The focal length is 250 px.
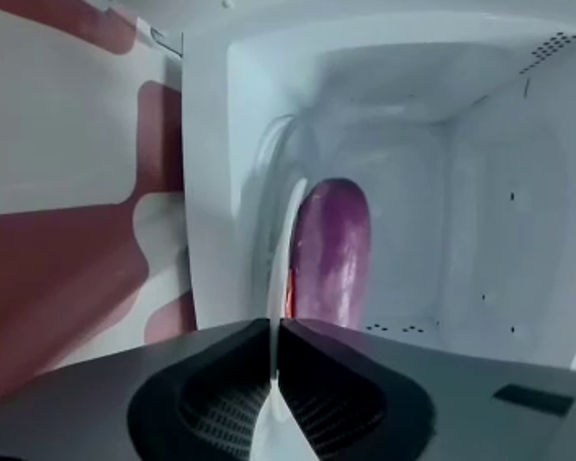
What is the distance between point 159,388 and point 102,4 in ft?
0.455

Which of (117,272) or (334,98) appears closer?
(117,272)

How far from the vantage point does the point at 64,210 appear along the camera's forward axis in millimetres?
73

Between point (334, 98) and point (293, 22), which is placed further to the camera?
point (334, 98)

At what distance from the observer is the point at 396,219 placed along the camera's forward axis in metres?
0.323

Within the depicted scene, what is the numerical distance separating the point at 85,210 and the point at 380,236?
0.327 meters

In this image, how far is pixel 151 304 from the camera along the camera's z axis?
0.394 ft

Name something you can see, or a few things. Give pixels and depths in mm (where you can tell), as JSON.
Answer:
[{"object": "white plate", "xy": [285, 247]}, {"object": "purple eggplant", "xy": [331, 257], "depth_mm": 145}]

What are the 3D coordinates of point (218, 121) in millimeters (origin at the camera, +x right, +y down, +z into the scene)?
(-33, -51, 106)

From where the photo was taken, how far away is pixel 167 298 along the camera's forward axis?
5.20 inches

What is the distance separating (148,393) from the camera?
0.177 ft

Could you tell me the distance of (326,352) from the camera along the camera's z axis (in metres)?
0.081

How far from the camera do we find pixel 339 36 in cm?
9.4

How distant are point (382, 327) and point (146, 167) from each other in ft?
1.127

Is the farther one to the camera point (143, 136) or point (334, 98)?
point (334, 98)

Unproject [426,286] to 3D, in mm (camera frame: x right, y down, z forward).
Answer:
(192, 82, 324)

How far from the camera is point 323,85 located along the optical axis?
196 mm

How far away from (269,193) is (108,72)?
0.106 metres
